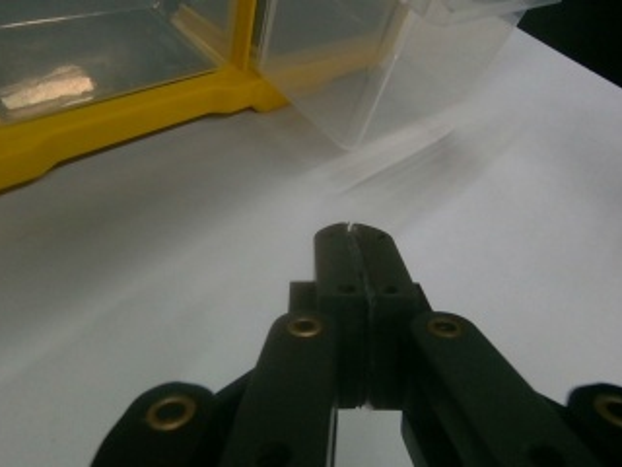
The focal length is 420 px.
1. What's the z-distance of the point at [230, 331] from the camera, in metres? A rough figure will do.
0.16 meters from the camera.
2. What's the camera depth reading for the point at [216, 362], in metres? A rough figure will do.
It's about 0.15 meters away.
3. Depth of the drawer at [383, 76] from the viewer, in metres? A rough figure will do.
0.17 meters from the camera.
4. How do the point at [461, 160] and the point at [41, 92] compare, which is closer to the camera?
Pretty sure it's the point at [41, 92].
5. How far back from the lens is the point at [492, 141], in metres? A rough figure will do.
Somewhere near 0.29 meters.
6. Estimate how far from the lens the point at [45, 111] is. (Unit: metres) A rough figure will do.
It's about 0.16 meters away.
